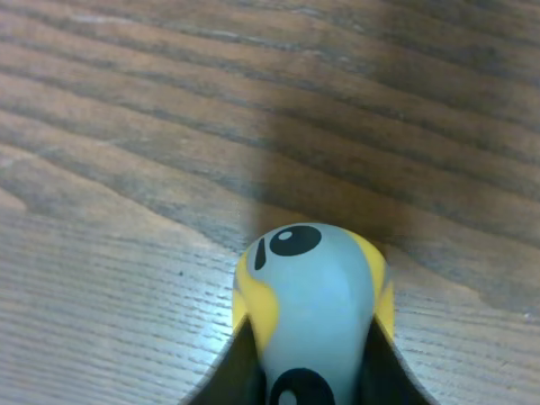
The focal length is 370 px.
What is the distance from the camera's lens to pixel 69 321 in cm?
14.0

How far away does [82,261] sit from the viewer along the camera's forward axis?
0.448ft

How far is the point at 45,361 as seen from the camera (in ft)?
0.47

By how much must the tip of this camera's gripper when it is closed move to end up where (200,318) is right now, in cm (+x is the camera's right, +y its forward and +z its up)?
(-3.2, 3.6, -0.7)

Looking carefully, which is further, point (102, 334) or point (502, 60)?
point (102, 334)

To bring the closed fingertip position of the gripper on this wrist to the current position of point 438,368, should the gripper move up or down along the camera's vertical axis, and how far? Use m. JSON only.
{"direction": "down", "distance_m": 0.023}

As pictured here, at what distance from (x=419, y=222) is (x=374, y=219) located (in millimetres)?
15

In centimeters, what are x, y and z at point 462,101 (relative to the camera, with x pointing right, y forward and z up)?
(6.1, 11.0, 3.2)

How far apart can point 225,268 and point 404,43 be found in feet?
0.31

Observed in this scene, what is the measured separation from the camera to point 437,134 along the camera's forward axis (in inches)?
4.41

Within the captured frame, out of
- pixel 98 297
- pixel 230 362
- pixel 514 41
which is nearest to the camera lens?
pixel 230 362

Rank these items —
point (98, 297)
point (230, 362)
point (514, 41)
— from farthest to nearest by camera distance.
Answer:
point (98, 297), point (514, 41), point (230, 362)

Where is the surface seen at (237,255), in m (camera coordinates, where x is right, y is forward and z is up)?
(-0.011, 0.127, -0.018)

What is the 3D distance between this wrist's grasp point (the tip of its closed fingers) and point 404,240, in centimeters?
4.8

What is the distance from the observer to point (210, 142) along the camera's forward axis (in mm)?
124

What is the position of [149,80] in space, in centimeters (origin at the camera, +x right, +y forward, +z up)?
(-4.0, 12.6, 4.1)

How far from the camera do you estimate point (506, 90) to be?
0.352 ft

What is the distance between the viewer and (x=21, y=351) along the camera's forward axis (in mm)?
144

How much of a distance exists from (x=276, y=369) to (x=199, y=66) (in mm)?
96

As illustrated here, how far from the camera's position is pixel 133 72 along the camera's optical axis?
127 mm

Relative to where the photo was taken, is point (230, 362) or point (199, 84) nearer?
point (230, 362)

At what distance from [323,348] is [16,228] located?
124 millimetres

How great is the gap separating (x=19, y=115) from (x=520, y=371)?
0.19 meters

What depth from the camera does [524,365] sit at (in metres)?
0.11

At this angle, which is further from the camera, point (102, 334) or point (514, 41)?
point (102, 334)

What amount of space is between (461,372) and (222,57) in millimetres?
133

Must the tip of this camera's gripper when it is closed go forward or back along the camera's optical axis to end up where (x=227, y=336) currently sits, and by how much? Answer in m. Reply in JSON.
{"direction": "forward", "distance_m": 0.035}
